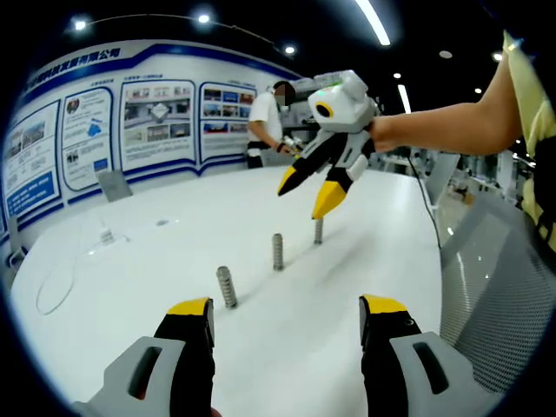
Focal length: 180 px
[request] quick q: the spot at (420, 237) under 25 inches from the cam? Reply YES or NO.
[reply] YES.
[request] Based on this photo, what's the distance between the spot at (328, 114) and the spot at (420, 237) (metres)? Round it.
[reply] 0.34
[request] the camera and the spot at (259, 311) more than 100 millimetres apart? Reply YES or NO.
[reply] YES.
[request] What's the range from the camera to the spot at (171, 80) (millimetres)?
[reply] 1387
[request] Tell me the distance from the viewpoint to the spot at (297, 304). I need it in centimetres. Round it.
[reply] 20
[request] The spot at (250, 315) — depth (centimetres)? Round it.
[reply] 18
